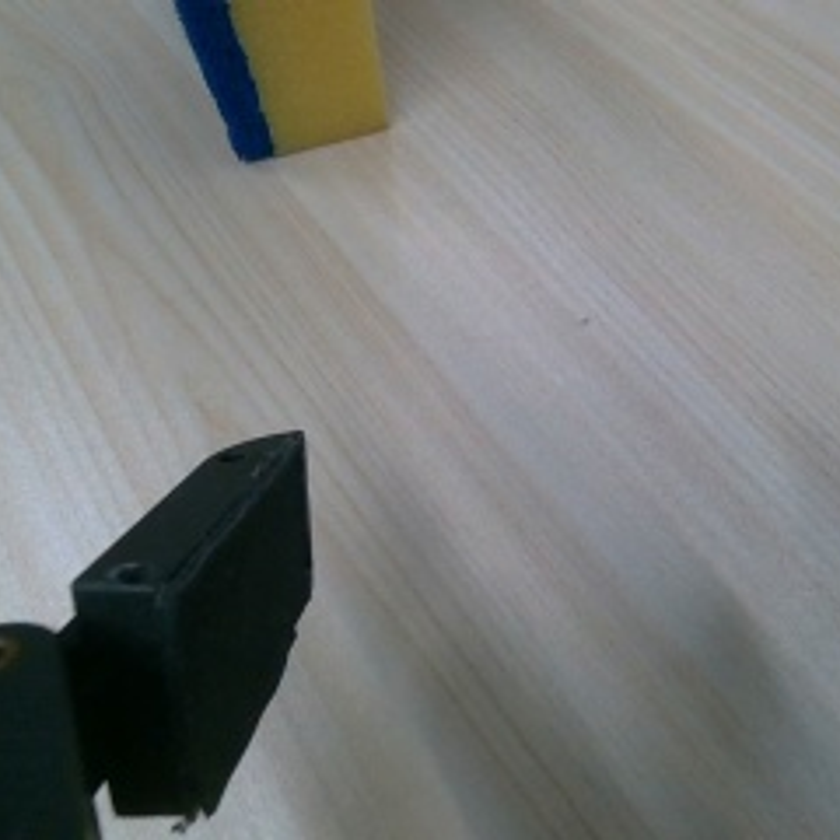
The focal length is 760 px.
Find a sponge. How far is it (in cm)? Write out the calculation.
Location: (285, 50)
Opposite edges: (207, 82), (376, 53)
Size in the image = √((376 - 207)² + (82 - 53)²) = 171 px
Actual size ≈ 3.3 cm
Distance from the camera = focal length × actual size / size in the image = 760 × 3.3 / 171 = 14.7 cm
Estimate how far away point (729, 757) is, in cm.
11.7
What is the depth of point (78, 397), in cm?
14.3
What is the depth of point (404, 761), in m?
0.117
